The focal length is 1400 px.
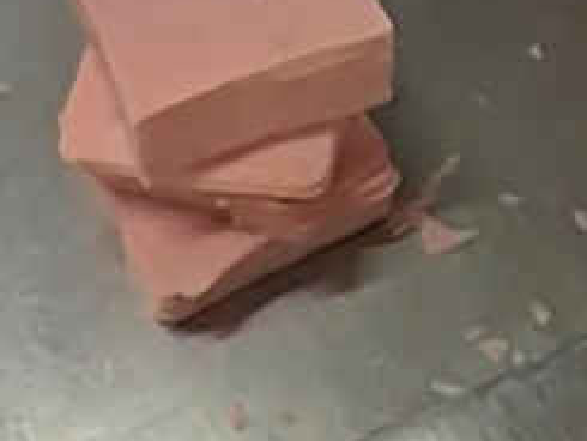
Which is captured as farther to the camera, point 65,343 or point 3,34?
point 3,34

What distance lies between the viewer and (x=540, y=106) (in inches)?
21.08

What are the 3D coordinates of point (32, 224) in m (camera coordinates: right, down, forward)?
(-0.095, 0.001, 0.505)

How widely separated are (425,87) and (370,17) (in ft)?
0.36

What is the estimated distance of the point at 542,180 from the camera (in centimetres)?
51.9

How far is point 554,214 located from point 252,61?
0.478 ft

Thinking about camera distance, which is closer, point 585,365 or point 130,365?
point 585,365

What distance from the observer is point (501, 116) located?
533mm

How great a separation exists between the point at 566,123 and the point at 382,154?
88mm

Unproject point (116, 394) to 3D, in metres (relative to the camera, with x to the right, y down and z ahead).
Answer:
(-0.061, 0.060, 0.477)

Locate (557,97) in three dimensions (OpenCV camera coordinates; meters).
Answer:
(0.100, -0.047, 0.539)

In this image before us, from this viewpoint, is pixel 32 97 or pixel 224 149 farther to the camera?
pixel 32 97

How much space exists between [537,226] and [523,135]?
0.04 metres

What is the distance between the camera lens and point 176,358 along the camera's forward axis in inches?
18.95

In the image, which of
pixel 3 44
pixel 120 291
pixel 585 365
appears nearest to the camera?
pixel 585 365

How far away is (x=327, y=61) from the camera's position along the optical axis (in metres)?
0.43

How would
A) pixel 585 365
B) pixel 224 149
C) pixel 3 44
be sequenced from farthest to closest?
pixel 3 44
pixel 224 149
pixel 585 365

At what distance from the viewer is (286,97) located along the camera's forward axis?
0.44 meters

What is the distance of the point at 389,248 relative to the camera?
1.655ft

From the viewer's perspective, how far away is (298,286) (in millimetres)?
495

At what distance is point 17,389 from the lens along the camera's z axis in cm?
47.7

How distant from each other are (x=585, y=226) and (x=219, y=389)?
146mm

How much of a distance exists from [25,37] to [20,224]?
0.273 ft
